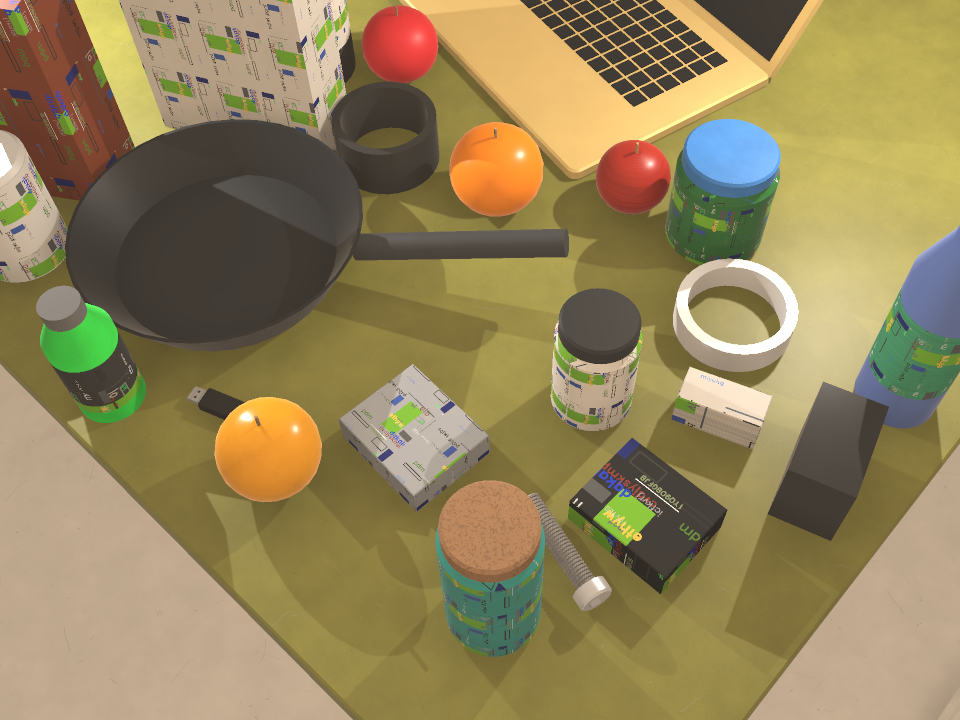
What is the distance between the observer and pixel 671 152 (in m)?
0.940

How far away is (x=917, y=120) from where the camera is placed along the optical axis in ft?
3.132

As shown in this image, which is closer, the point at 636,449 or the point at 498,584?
the point at 498,584

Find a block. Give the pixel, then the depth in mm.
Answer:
(829, 461), 686 mm

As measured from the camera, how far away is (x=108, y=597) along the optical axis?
1438 mm

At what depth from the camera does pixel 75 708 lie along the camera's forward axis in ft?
4.441

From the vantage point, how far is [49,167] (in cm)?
89.5

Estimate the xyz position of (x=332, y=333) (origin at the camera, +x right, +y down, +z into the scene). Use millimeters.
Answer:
(-118, -21, 837)

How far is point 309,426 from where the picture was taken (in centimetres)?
72.8

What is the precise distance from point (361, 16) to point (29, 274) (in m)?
0.422

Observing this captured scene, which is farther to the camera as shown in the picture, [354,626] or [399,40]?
[399,40]

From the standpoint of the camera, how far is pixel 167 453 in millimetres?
779

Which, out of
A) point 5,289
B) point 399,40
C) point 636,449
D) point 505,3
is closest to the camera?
point 636,449

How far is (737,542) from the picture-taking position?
727mm

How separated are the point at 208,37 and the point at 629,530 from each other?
524 mm

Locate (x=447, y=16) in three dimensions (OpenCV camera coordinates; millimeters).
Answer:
(-32, -341, 1036)

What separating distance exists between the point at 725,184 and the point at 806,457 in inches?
8.67

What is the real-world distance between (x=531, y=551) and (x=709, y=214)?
35.0 cm
